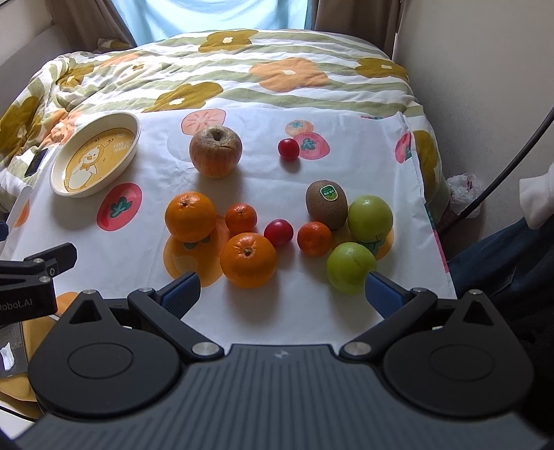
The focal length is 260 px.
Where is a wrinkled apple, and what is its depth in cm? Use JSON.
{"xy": [215, 151], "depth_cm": 30.5}
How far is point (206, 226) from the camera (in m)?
0.281
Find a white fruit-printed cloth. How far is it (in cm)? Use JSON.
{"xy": [145, 277], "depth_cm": 27.3}
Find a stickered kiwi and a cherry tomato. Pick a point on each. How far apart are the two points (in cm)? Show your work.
Stickered kiwi: pixel (326, 204), depth ≈ 29.1 cm
Cherry tomato: pixel (279, 233), depth ≈ 28.4 cm
Gap in the image plane ≈ 6.2 cm
Depth gap = 29.1 − 28.4 = 0.7 cm
Total distance = √(gap in the image plane² + depth gap²) = √(6.2² + 0.7²) = 6.2 cm
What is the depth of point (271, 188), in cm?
34.4
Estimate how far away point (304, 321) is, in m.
0.253
